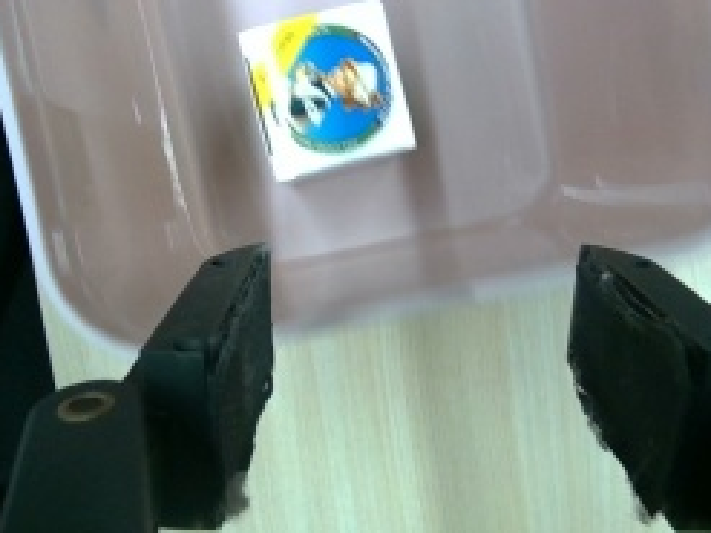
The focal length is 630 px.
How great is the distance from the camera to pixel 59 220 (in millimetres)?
154

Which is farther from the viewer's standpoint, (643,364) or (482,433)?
(482,433)

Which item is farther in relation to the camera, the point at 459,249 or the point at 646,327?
the point at 459,249

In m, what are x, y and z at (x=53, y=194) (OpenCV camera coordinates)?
(-0.074, -0.018, 0.154)

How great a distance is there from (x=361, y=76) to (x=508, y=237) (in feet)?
0.28

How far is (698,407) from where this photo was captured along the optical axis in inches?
2.75

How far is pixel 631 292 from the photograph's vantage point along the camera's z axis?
85 millimetres

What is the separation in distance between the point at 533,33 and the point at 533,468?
18.1 cm

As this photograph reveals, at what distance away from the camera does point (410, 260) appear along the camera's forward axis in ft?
0.84

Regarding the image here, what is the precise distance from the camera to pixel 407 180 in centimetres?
25.3

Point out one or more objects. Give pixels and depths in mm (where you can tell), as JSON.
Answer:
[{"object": "packet", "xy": [326, 87], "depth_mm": 217}, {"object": "box wall", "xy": [623, 82]}]

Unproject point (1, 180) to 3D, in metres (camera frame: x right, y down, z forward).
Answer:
(-0.190, -0.047, 0.338)

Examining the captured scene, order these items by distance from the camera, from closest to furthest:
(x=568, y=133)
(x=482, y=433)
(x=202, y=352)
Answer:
(x=202, y=352), (x=568, y=133), (x=482, y=433)

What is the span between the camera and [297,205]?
25.4cm

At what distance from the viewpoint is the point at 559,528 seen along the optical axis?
0.27 m

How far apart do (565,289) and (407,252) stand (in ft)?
0.22

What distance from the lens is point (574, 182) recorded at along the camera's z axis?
0.24m

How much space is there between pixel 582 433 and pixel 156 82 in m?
0.23
